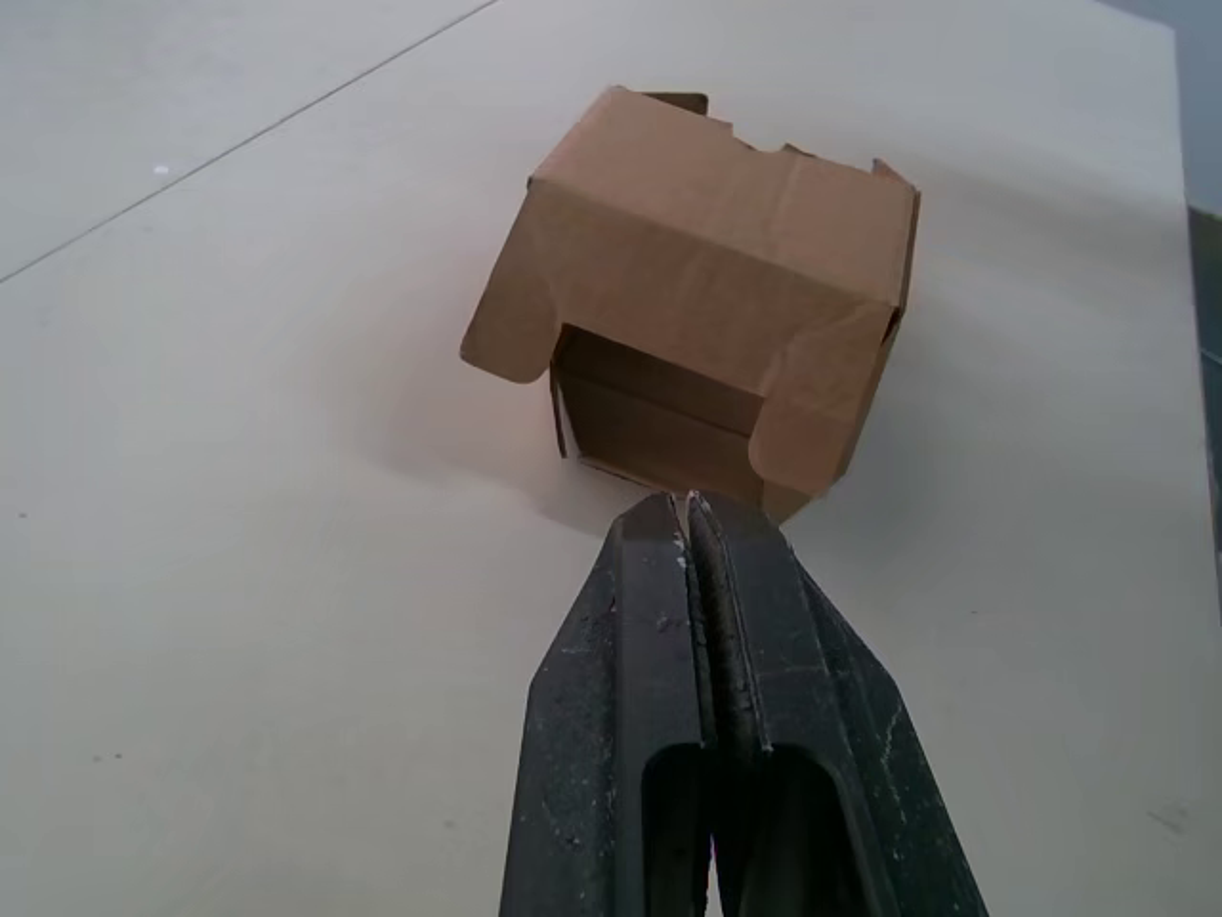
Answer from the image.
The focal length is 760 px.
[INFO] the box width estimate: 10 centimeters.
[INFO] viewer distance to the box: 18 centimeters.
